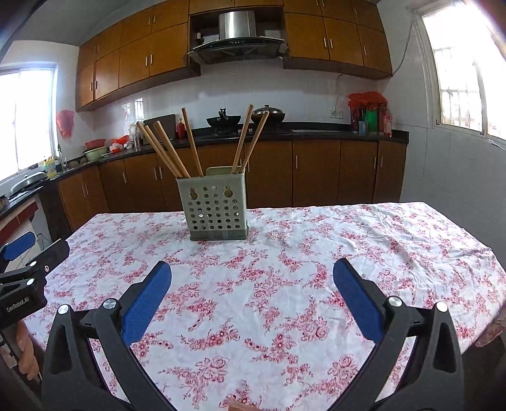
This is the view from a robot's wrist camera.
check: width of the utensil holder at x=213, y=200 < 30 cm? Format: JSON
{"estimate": true}
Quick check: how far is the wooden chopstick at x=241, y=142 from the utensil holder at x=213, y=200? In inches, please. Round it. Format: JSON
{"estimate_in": 5}
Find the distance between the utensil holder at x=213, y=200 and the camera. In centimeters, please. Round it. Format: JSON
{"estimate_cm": 38}
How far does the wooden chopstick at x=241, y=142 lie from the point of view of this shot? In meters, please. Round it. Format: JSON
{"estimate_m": 0.32}
